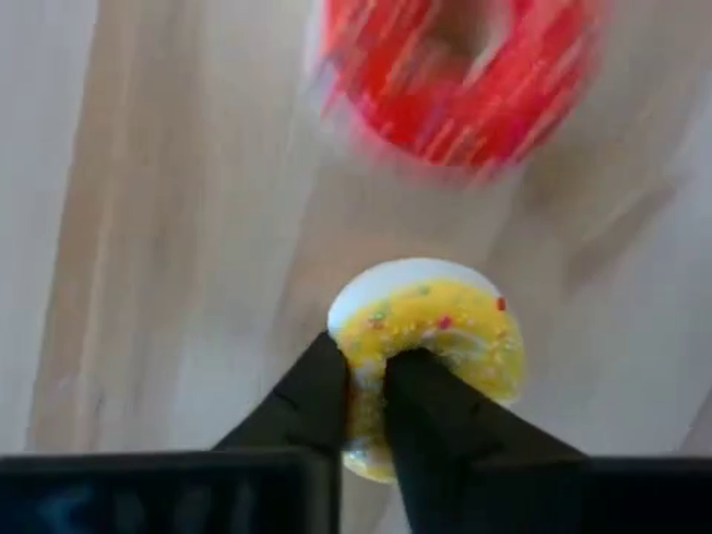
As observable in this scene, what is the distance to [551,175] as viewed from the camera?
12.0 cm

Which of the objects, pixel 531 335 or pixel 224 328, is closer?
pixel 224 328

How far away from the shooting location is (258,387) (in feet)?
0.386

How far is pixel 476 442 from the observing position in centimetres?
6.2

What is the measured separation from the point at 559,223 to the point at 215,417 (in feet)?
0.326

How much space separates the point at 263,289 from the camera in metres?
0.110

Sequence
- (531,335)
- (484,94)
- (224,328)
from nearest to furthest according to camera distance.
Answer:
(484,94), (224,328), (531,335)

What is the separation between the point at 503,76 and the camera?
90 millimetres

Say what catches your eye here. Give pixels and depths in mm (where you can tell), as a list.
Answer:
- small yellow sprinkled donut (430, 341): 101 mm
- red ring donut (457, 74)

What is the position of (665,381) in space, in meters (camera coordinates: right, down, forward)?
(0.095, 0.035, 0.153)

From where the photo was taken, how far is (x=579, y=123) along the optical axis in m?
0.117

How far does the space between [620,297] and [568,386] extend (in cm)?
2.9

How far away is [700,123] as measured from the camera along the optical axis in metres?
0.126

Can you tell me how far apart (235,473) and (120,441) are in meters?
0.096

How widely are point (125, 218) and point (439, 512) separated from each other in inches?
3.16

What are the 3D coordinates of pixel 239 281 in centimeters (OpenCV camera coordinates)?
(-2.7, 0.3, 10.8)

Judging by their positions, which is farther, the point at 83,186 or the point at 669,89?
the point at 669,89

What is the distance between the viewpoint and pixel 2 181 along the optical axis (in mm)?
89
